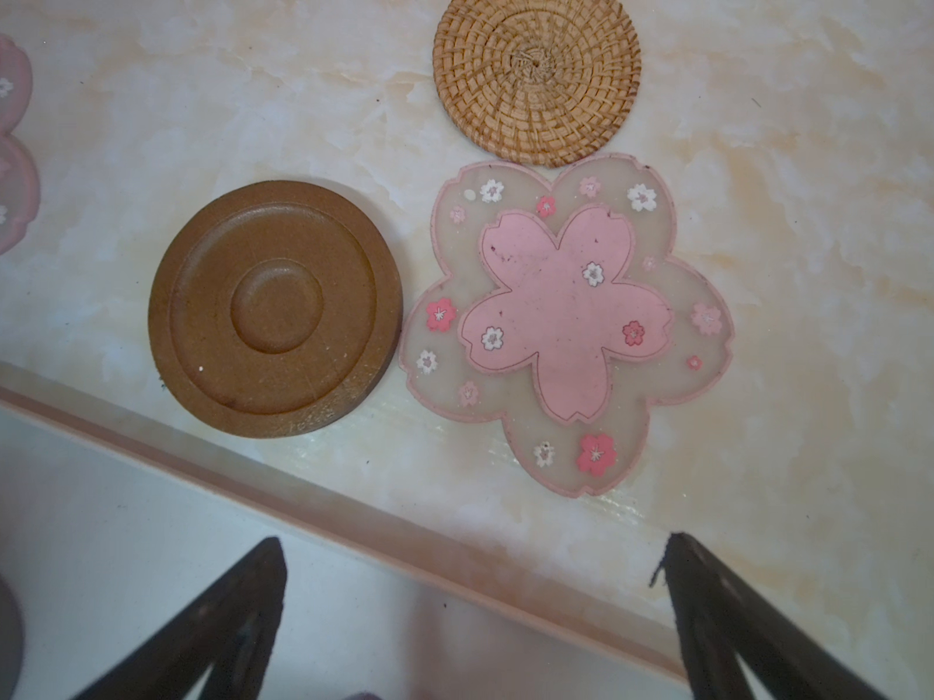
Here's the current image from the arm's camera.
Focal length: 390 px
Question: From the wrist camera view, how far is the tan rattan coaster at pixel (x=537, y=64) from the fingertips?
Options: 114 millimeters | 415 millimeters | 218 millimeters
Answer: 218 millimeters

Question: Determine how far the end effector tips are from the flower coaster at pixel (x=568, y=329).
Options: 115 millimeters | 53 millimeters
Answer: 115 millimeters

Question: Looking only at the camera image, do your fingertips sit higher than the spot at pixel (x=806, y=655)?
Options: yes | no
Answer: yes

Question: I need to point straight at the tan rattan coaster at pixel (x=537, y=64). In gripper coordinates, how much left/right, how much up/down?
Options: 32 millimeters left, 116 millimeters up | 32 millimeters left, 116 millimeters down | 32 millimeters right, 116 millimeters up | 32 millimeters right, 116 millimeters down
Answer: 32 millimeters right, 116 millimeters up

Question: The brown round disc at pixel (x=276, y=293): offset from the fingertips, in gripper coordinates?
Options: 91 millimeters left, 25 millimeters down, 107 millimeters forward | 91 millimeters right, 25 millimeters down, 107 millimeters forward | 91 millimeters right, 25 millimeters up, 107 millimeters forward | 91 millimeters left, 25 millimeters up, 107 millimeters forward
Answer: 91 millimeters left, 25 millimeters up, 107 millimeters forward

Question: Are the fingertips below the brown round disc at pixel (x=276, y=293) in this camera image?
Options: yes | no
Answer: yes

